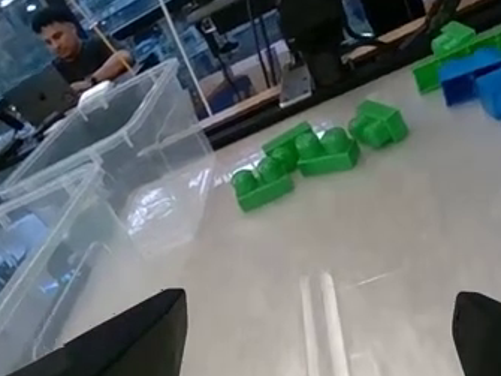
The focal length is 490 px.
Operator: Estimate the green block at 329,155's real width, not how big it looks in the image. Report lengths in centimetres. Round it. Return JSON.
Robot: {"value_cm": 4}
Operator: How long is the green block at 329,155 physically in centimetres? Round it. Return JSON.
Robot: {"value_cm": 6}
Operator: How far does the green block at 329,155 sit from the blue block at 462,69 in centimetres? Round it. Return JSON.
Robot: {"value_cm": 16}
